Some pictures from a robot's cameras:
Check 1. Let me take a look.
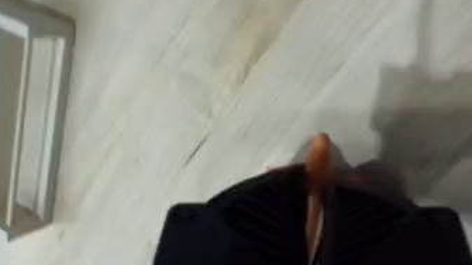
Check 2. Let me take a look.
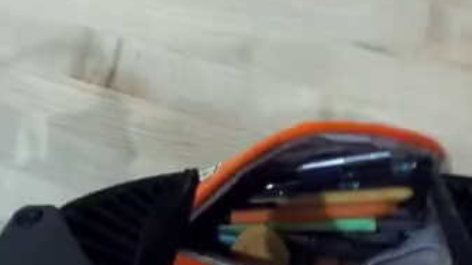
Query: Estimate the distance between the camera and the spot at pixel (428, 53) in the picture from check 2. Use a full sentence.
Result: Measured from the camera, the spot at pixel (428, 53) in the picture from check 2 is 37.7 cm away.
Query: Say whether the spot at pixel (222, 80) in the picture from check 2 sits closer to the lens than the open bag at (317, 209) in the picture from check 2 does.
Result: no
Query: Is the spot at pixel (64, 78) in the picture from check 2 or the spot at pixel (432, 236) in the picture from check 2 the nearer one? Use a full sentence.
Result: Out of the spot at pixel (64, 78) in the picture from check 2 and the spot at pixel (432, 236) in the picture from check 2, closest to the camera is the spot at pixel (432, 236) in the picture from check 2.
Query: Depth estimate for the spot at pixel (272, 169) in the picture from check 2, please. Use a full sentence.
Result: The camera is separated from the spot at pixel (272, 169) in the picture from check 2 by 35.4 cm.
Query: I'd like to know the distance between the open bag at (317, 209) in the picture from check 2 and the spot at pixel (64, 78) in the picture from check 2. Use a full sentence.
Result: The direct distance between the open bag at (317, 209) in the picture from check 2 and the spot at pixel (64, 78) in the picture from check 2 works out to 26.2 cm.
